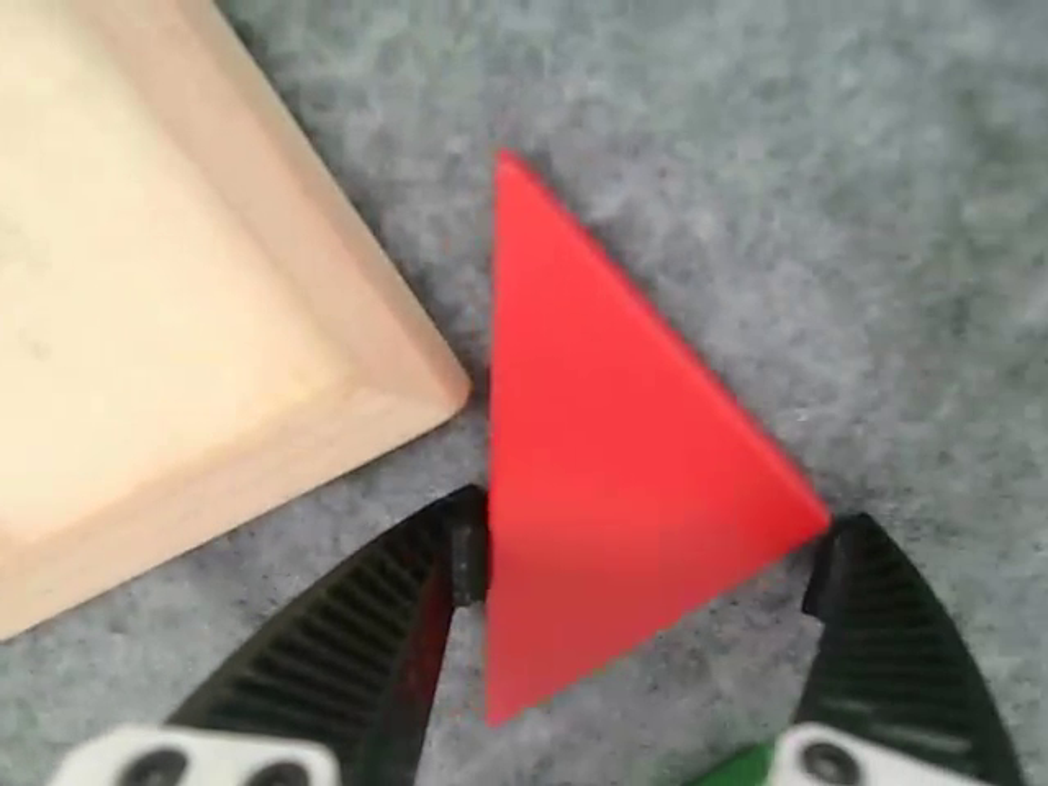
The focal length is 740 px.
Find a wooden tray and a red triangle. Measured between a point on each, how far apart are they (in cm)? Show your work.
Wooden tray: at (216, 344), depth ≈ 10.5 cm
Red triangle: at (642, 495), depth ≈ 10.7 cm
Offset in the image plane ≈ 6.4 cm
Depth offset = 10.7 - 10.5 = 0.2 cm
Distance = √(offset in the image plane² + depth offset²) = √(6.4² + 0.2²) = 6.4 cm
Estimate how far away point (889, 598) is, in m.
0.10
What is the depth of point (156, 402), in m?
0.11
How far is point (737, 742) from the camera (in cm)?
14.0
